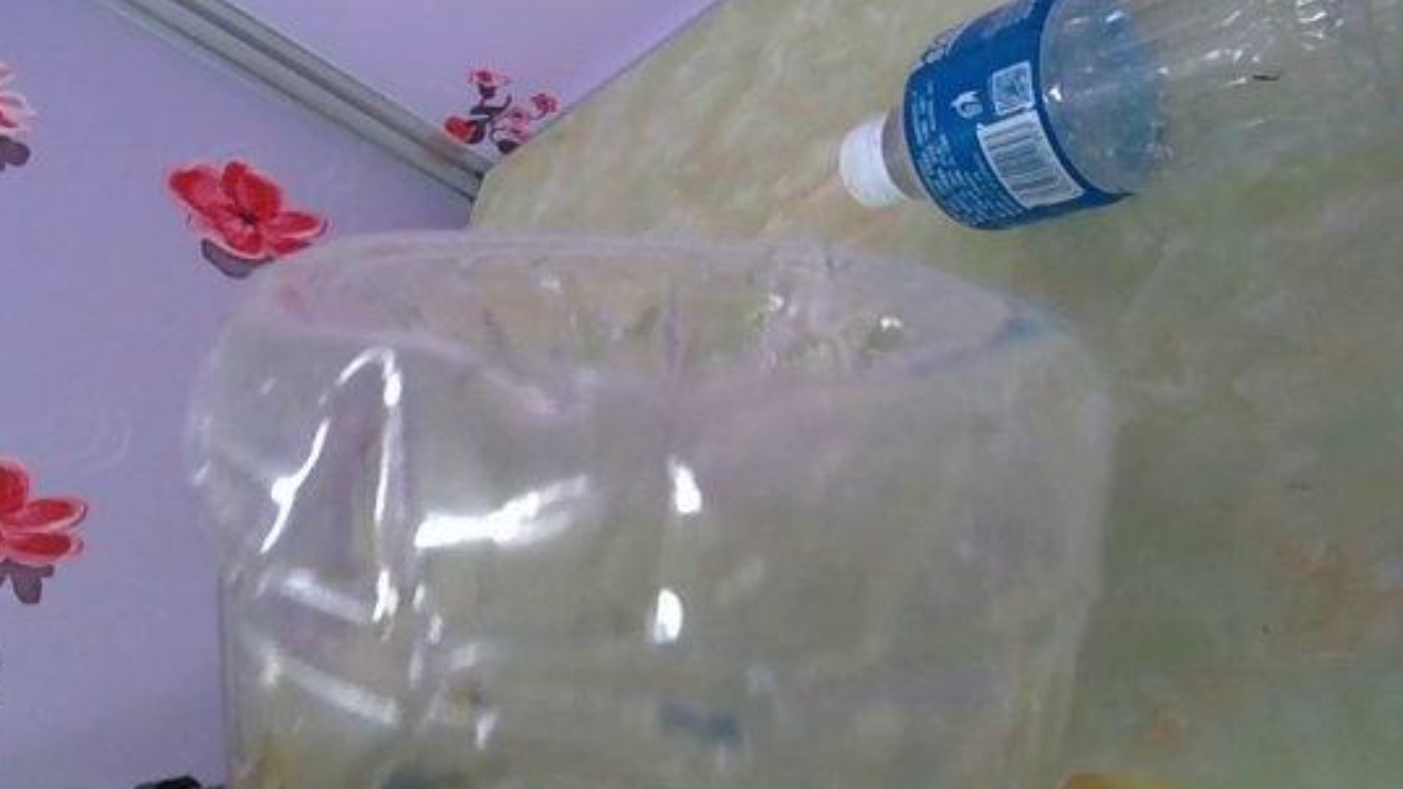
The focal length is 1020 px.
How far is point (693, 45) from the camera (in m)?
0.586
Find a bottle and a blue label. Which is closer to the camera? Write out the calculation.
Bottle: pixel (1257, 45), depth ≈ 23.0 cm
Blue label: pixel (991, 163), depth ≈ 28.7 cm
Compare the depths: 23.0 < 28.7
Closer: bottle
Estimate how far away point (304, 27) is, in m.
0.745
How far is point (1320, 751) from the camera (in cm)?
21.1
